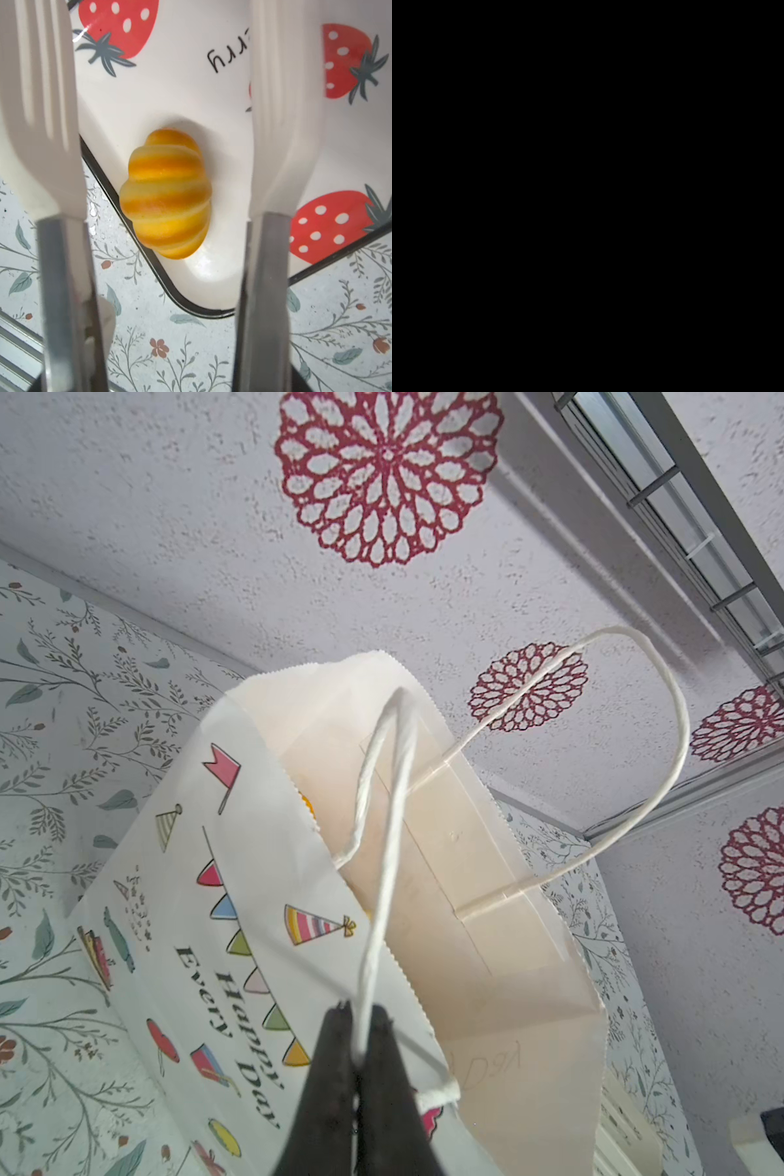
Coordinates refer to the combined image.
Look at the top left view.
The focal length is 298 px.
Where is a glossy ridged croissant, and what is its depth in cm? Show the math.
Position in the image: (166, 193)
Edge pixels: (119, 193), (211, 195)
Apparent size = √((211 − 119)² + (195 − 193)²) = 92 px
True size ≈ 6.5 cm
Depth = focal length × true size ÷ apparent size = 298 × 6.5 ÷ 92 = 21.1 cm
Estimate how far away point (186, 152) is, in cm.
21.1
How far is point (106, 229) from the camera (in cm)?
26.9
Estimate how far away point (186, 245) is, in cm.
21.7
